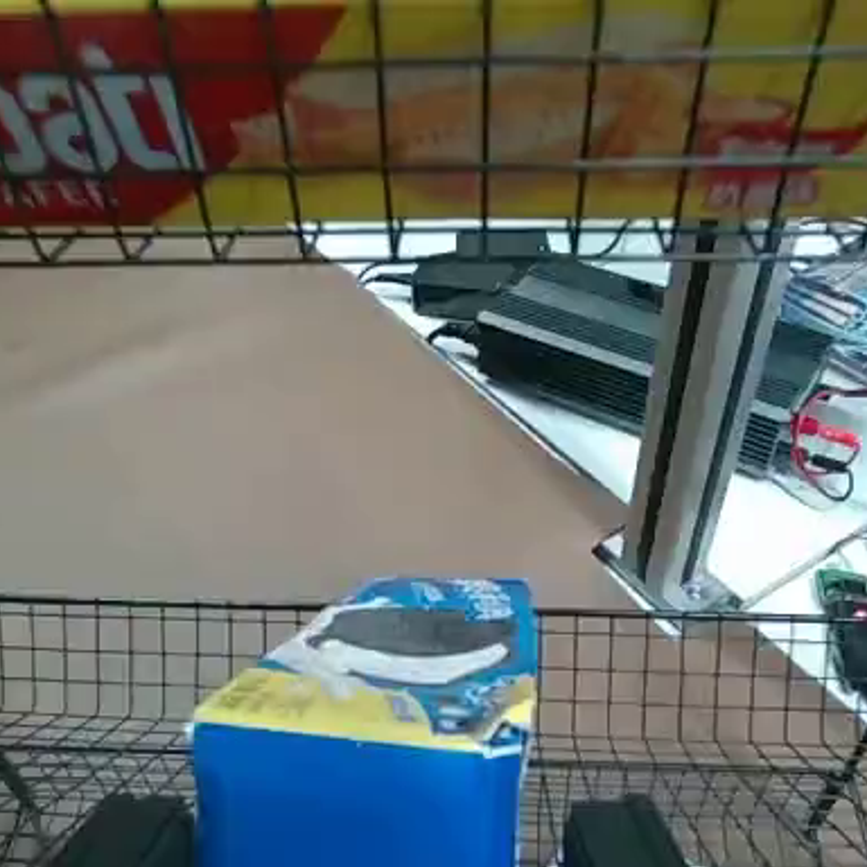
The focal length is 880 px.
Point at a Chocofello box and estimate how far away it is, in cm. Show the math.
Position in the image: (362, 757)
Opposite edges: (198, 787), (515, 808)
Size in pixels = sqrt((515 - 198)**2 + (808 - 787)**2) = 318 px
Actual size ~ 5.0 cm
Distance from the camera = focal length * actual size / size in pixels = 880 * 5.0 / 318 = 13.8 cm
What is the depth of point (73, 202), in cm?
12.7
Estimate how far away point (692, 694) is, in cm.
49.4
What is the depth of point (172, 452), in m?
0.653
